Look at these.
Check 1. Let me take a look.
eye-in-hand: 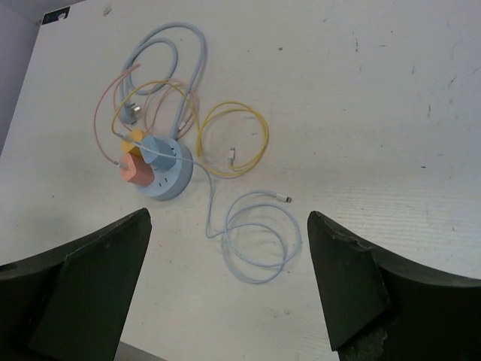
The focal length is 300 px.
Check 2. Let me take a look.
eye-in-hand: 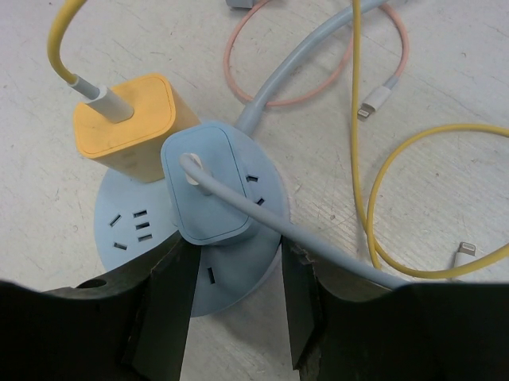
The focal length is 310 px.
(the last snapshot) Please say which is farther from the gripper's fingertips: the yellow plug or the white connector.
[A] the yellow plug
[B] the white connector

B

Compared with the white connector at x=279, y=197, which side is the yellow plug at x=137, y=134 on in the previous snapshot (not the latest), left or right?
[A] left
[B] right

A

